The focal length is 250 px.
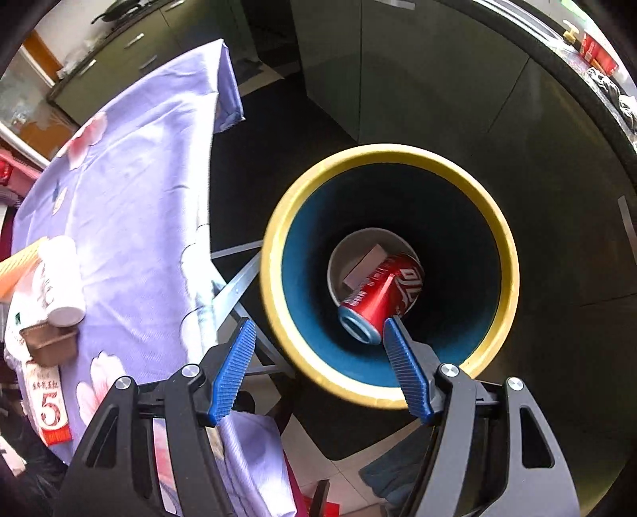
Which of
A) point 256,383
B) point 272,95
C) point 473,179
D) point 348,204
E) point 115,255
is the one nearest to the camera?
point 115,255

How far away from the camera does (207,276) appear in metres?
0.149

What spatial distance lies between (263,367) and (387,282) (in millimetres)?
624

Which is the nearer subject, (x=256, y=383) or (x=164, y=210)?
(x=164, y=210)

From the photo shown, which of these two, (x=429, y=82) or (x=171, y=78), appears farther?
(x=429, y=82)

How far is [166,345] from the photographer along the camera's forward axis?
142mm

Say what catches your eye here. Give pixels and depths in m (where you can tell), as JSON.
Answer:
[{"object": "brown paper cup", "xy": [50, 344]}, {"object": "white bottle", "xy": [64, 286]}, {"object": "red soda can", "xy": [382, 296], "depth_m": 0.269}, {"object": "red-and-white wrapper", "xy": [48, 406]}]

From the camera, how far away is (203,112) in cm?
18.6

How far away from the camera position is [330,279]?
33.4 cm

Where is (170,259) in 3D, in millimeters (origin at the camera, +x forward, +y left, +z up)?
(155, 105, 2)

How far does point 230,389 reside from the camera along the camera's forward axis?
0.257 ft

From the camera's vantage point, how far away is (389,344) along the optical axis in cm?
10.4

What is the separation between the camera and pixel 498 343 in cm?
16.0

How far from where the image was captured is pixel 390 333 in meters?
0.103

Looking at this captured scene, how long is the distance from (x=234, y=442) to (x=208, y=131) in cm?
24.3

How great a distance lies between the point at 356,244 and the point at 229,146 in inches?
39.32

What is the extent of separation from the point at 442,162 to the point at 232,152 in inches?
41.85

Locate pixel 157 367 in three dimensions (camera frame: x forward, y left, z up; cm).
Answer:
(14.0, 11.6, -7.7)
